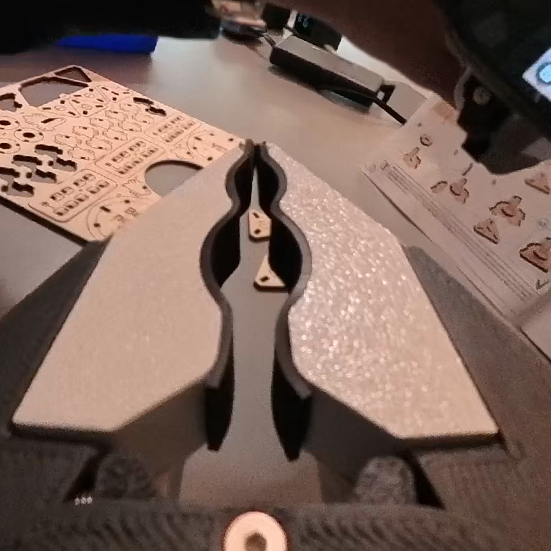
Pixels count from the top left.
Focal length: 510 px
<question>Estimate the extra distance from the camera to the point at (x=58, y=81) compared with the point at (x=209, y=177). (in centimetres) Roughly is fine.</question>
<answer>28 cm</answer>
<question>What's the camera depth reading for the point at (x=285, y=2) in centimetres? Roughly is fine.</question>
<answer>19 cm</answer>
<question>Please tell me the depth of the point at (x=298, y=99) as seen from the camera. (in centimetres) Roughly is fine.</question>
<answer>52 cm</answer>
